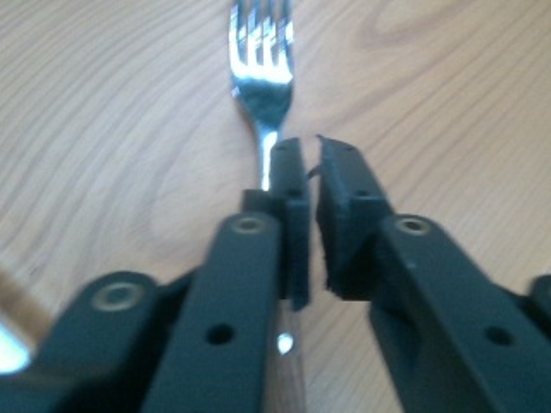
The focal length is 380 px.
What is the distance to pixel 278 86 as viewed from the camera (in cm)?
14.4

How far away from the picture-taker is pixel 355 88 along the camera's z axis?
0.155 metres

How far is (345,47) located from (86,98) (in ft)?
0.337

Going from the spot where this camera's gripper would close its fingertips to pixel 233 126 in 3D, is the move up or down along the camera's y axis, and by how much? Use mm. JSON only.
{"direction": "up", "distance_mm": 26}

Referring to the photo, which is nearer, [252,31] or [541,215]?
[252,31]

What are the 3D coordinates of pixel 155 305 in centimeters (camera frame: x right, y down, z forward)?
(-1.9, 1.6, 6.1)

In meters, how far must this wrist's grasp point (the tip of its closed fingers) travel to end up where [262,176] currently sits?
0.037

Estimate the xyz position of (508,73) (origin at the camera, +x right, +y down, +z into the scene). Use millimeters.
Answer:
(111, -64, 174)

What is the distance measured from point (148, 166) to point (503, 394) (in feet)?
0.399

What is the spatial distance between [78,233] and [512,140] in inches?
7.36

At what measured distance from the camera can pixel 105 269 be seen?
128mm

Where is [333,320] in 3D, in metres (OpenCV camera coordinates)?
(0.022, 0.044, 0.143)

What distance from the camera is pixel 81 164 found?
13.0 cm

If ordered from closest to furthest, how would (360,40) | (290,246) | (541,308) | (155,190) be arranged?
(541,308) < (290,246) < (155,190) < (360,40)

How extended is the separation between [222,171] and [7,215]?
7.2 cm

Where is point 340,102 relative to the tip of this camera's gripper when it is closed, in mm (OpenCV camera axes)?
(19, -38, 45)

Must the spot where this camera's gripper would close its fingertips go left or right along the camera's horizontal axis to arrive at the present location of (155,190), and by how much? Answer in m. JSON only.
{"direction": "left", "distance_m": 0.050}

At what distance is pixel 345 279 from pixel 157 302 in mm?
43

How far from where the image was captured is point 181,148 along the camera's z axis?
0.137 meters

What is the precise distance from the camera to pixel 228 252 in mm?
70

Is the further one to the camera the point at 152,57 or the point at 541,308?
the point at 152,57

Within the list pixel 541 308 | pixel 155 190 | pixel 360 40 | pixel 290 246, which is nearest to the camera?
pixel 541 308

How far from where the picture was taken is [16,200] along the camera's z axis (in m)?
0.124

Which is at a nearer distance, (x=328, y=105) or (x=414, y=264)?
(x=414, y=264)

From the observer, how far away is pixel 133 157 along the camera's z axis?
0.133 metres

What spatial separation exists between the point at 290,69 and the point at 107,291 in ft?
0.372

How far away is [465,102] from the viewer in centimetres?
16.7
